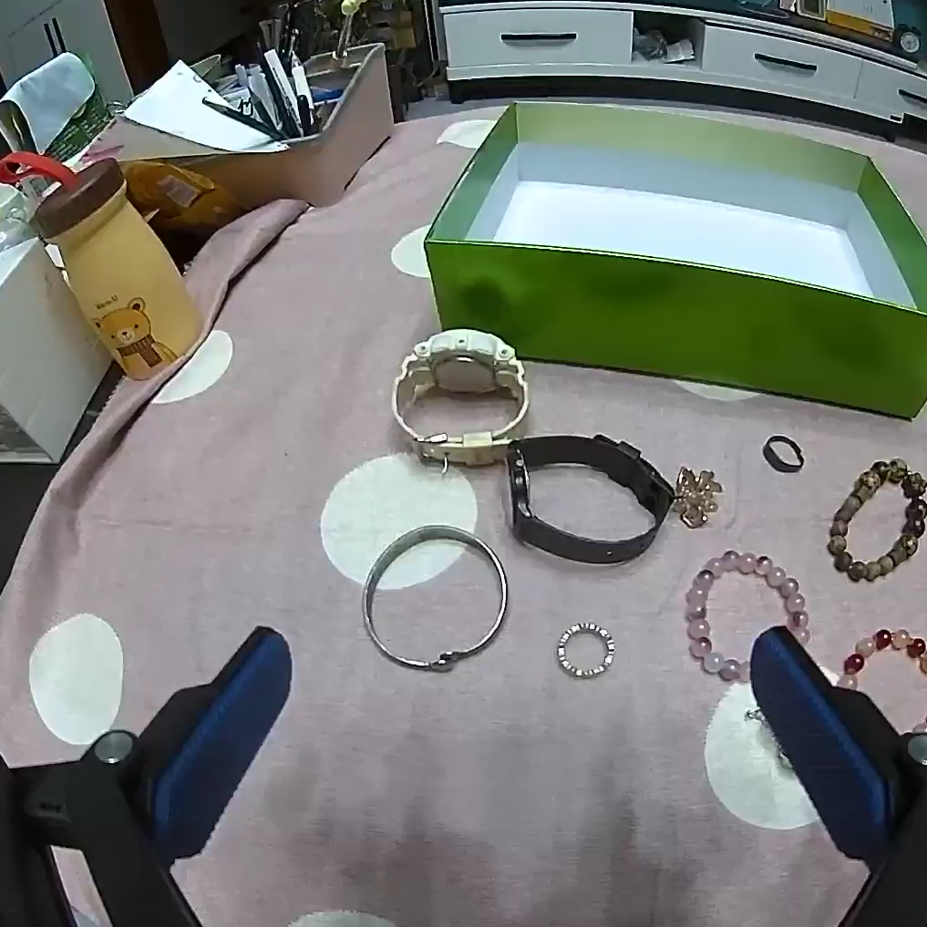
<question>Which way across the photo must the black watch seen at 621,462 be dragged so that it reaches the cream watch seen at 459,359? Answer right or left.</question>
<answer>Left.</answer>
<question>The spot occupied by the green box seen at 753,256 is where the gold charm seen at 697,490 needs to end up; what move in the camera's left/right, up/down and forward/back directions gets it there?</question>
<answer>Right: 8.6cm / up: 15.7cm / forward: 11.1cm.</answer>
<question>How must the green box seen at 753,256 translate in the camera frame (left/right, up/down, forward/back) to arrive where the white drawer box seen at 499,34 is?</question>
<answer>Left: 21.9cm / up: 123.6cm / forward: 104.0cm.</answer>
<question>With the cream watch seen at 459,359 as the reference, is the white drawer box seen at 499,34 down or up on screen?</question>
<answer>Up.</answer>
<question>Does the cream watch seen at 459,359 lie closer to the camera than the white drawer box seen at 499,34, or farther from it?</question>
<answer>Closer.</answer>
